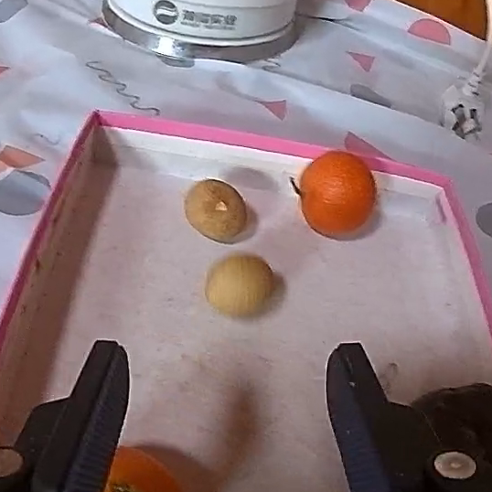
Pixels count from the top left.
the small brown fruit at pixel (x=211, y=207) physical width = 29 mm
